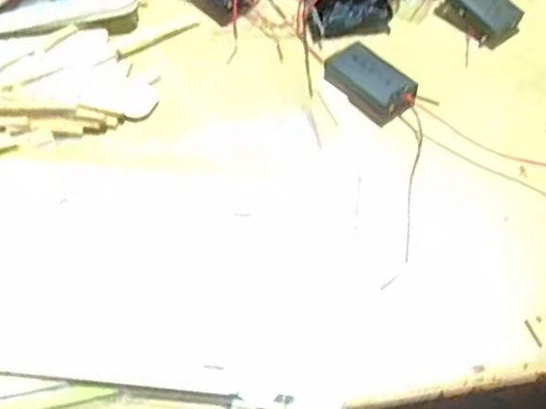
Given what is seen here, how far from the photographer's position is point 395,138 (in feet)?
1.300

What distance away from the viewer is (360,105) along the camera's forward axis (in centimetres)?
41.2

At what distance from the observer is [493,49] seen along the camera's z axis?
439 mm

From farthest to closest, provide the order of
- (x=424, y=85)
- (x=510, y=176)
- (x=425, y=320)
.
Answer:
1. (x=424, y=85)
2. (x=510, y=176)
3. (x=425, y=320)

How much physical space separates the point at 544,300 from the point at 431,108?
0.145 meters

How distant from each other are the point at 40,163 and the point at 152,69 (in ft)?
0.334

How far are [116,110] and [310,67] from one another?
0.441 feet

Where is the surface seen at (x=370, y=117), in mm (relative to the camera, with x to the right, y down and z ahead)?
(63, -57, 407)

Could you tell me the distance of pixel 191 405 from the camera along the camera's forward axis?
0.310m

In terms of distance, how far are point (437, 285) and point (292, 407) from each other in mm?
103

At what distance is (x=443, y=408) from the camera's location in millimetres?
961

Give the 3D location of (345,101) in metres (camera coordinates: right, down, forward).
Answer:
(0.048, -0.069, 0.416)

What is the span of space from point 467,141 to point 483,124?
0.061 feet

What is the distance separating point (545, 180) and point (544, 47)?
12.0 centimetres

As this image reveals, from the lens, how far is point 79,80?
43.7 centimetres

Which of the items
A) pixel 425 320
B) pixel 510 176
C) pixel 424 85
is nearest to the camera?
pixel 425 320

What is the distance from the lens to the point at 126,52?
456 mm

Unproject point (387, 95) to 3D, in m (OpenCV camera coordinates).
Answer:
(0.074, -0.070, 0.404)

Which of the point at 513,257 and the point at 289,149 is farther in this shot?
the point at 289,149

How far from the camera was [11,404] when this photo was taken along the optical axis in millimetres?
314

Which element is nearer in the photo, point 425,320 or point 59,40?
point 425,320

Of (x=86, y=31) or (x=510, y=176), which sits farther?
(x=86, y=31)

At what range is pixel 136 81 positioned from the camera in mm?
437
